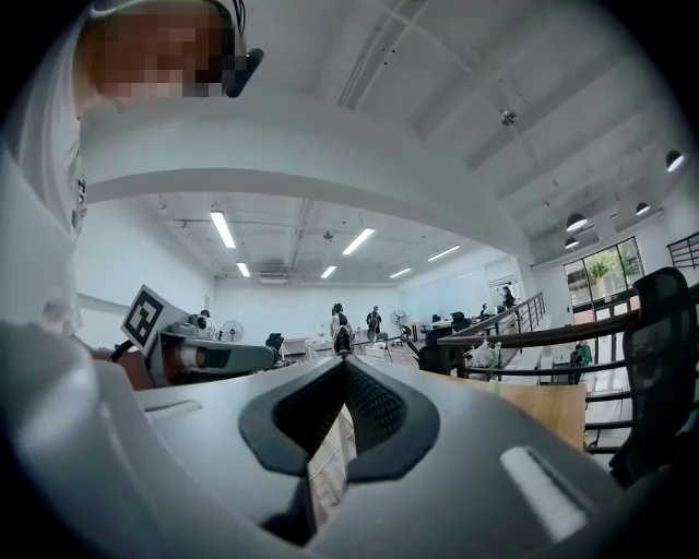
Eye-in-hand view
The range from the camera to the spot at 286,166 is 91 centimeters.
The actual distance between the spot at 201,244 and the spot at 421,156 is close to 506 centimeters.
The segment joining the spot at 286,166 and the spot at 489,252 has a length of 602 centimeters.
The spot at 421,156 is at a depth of 178 centimeters.
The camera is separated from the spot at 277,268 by 567 centimeters.
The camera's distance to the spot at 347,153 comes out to 118 centimeters.
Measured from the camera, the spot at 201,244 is 338 centimeters away.
